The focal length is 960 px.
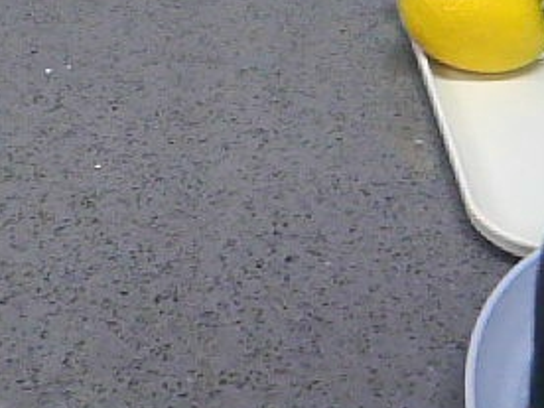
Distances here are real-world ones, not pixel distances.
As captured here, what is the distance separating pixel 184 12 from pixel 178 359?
0.978ft

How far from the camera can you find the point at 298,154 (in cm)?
46.3

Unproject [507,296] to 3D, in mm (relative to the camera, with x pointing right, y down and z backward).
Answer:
(80, 31, -337)

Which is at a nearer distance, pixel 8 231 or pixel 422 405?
pixel 422 405

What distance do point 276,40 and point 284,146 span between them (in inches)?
4.62

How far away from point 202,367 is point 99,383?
0.119 ft

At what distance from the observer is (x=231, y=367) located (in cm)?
35.1

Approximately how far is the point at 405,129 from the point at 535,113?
2.67 inches

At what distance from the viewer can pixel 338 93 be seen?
0.510m

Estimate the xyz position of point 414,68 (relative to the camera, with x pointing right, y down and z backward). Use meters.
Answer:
(0.079, -0.075, -0.534)

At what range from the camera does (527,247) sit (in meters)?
0.391

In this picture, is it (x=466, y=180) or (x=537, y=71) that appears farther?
(x=537, y=71)

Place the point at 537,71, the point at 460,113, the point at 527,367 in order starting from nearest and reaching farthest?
the point at 527,367
the point at 460,113
the point at 537,71

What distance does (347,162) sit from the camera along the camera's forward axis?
456 millimetres

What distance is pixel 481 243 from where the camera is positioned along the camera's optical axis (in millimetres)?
407

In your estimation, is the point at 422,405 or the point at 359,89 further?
the point at 359,89

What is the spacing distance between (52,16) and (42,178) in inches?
7.16

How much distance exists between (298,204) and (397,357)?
9.9cm

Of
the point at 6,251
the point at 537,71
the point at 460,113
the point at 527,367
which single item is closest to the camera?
the point at 527,367

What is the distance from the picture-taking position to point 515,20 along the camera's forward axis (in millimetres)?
490

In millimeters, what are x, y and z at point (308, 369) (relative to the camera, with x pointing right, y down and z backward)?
(13, 58, -350)

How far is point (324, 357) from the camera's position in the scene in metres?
0.355

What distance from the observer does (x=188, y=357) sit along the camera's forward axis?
35.4 cm
